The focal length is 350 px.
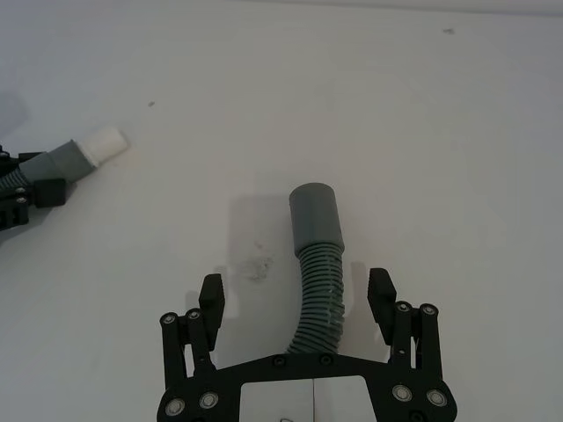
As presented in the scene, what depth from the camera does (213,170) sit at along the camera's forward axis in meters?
0.232

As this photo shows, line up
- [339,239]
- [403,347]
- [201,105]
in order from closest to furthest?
[403,347]
[339,239]
[201,105]

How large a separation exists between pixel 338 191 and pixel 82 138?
194mm

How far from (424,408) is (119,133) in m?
0.251

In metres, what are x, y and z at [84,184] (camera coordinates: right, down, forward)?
(-0.136, -0.018, 0.235)

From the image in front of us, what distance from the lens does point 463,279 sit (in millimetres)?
191

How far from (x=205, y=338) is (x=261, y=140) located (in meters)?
0.147

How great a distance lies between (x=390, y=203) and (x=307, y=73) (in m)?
0.131

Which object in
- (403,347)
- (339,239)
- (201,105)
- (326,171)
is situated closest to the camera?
(403,347)

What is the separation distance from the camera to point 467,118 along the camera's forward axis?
0.241 meters

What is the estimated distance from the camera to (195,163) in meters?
0.236

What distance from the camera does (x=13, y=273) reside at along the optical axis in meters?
0.206

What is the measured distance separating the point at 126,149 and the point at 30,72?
0.159 meters

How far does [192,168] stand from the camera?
0.233 m

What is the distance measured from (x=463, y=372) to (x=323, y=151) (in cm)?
14.9

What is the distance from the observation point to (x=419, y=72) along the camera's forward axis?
0.267 meters

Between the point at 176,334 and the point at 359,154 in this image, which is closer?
the point at 176,334

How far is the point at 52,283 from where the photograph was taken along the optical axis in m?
0.200

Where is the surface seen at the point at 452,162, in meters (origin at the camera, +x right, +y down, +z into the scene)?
(0.111, -0.032, 0.224)

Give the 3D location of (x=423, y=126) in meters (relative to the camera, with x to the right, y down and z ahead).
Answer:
(0.097, -0.059, 0.239)

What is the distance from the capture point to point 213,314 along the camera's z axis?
5.89 inches

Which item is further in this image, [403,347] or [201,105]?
[201,105]

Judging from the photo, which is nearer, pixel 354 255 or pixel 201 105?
pixel 354 255
